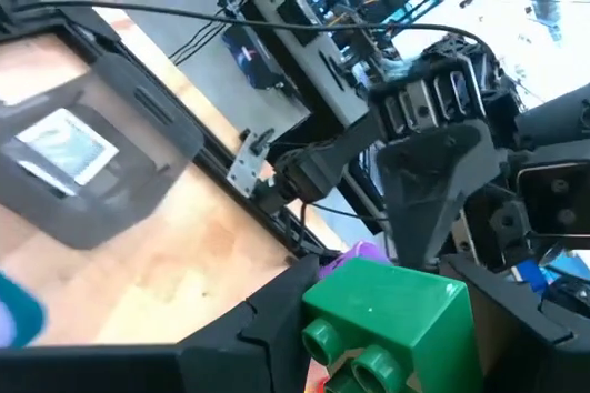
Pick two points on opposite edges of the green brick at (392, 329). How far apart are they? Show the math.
True size ≈ 3.6 cm
Edges: (303, 329), (475, 329)
Size in pixels = 475 - 303 = 172 px
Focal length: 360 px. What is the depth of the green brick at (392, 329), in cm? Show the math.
Depth = focal length × true size / size in pixels = 360 × 3.6 / 172 = 7.5 cm
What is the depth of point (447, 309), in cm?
7.1
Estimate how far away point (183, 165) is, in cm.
41.6
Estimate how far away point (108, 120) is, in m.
0.437
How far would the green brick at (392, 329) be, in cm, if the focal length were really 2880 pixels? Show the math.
Depth = focal length × true size / size in pixels = 2880 × 3.6 / 172 = 60.3 cm
